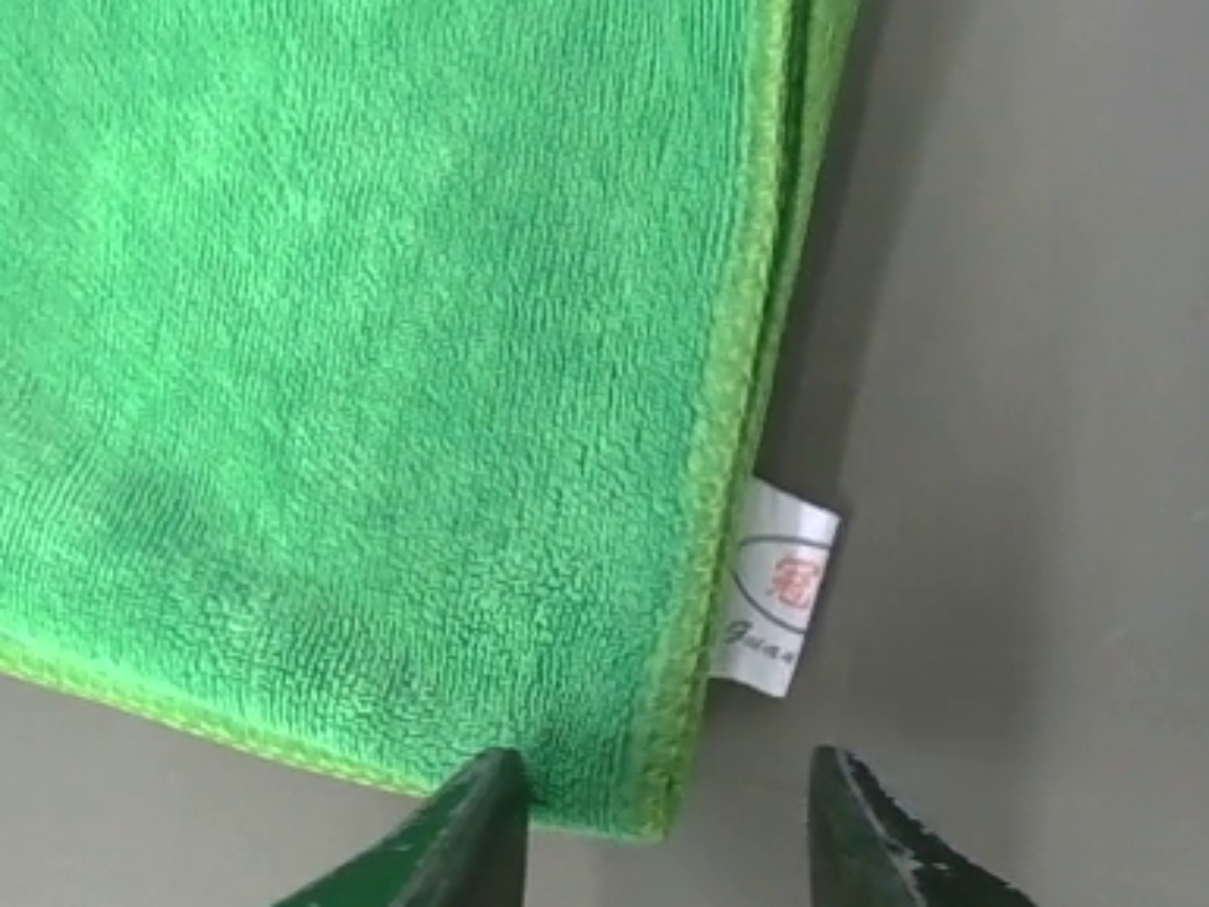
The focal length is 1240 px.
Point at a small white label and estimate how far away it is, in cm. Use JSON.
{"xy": [783, 547], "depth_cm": 15.6}
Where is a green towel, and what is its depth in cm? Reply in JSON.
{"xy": [246, 258], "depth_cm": 15.7}
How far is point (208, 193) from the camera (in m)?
0.157
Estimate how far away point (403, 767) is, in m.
0.157
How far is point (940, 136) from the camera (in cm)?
14.6
